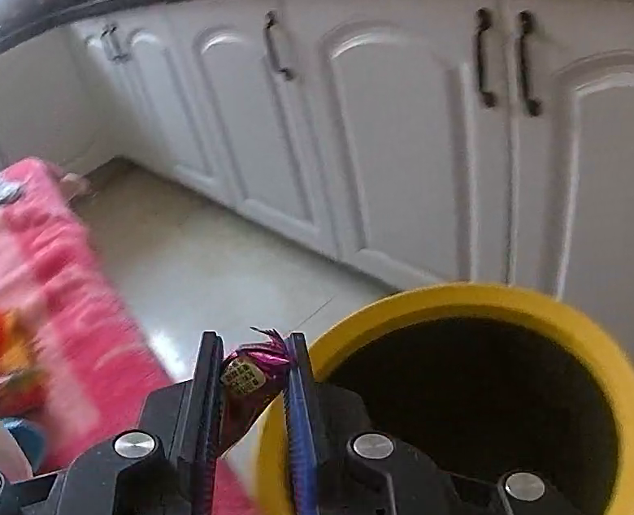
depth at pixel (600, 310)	0.635 m
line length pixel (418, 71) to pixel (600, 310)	0.426 m
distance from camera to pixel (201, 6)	0.893 m
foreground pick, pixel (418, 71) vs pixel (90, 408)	Pixel (90, 408)
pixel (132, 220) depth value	1.640 m
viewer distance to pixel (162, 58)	1.140 m
